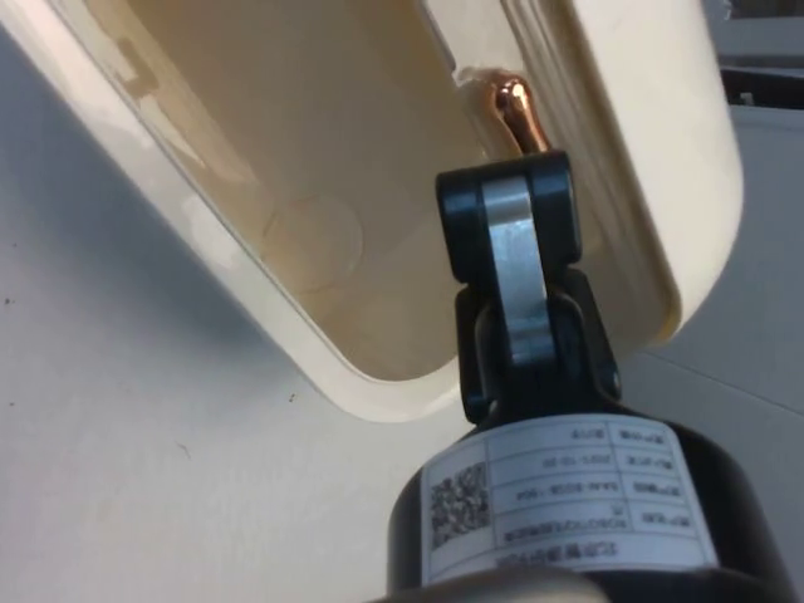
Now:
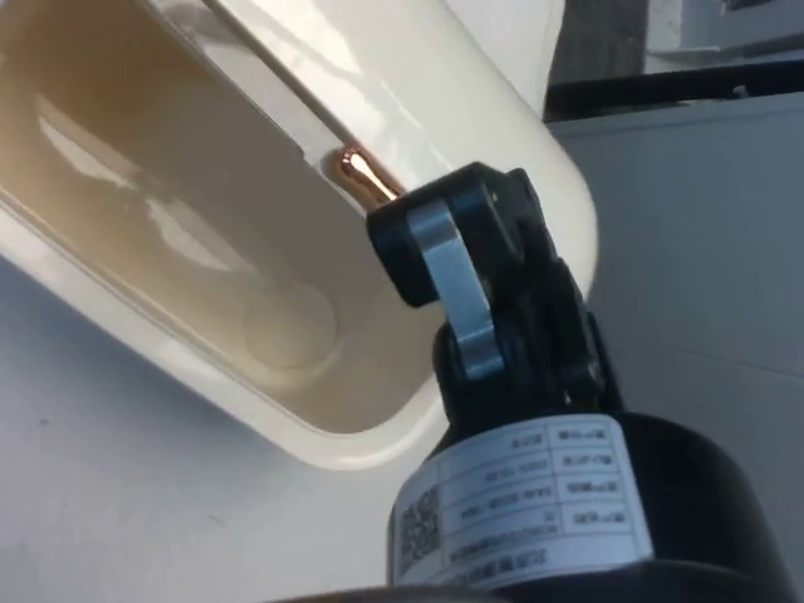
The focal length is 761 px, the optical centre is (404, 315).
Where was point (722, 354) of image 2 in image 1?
[670, 360]
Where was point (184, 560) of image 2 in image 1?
[138, 489]
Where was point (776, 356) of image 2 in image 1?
[725, 371]
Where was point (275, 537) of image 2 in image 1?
[243, 477]
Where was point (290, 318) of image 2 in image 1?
[313, 236]
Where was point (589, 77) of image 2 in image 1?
hidden
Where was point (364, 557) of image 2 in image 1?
[330, 513]
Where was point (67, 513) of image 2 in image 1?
[14, 413]
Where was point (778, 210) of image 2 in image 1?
[759, 229]
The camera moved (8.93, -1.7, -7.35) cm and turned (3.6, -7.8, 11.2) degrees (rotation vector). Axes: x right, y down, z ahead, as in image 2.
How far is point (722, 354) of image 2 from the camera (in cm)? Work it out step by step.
In image 1: (670, 360)
Lens distortion: small
Without the rotation = (670, 360) rotated by (-3.6, 7.8, -11.2) degrees = (802, 346)
Parallax in x = 802 - 722 = 80 px
Pixels from centre = 802 - 404 = 398 px
Depth = (focal length × move right - pixels from centre × move ahead) / parallax = (761 × 8.93 - 398 × (-7.35)) / 80 = (6795.73 - (-2925.3)) / 80 = 9721.03 / 80 = 121.5 cm
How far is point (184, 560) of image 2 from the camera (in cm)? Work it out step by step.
In image 1: (138, 489)
Lens distortion: small
Without the rotation = (138, 489) rotated by (-3.6, 7.8, -11.2) degrees = (288, 571)
Parallax in x = 288 - 184 = 104 px
Pixels from centre = 288 - 404 = -116 px
Depth = (focal length × move right - pixels from centre × move ahead) / parallax = (761 × 8.93 - (-116) × (-7.35)) / 104 = (6795.73 - 852.6) / 104 = 5943.13 / 104 = 57.1 cm
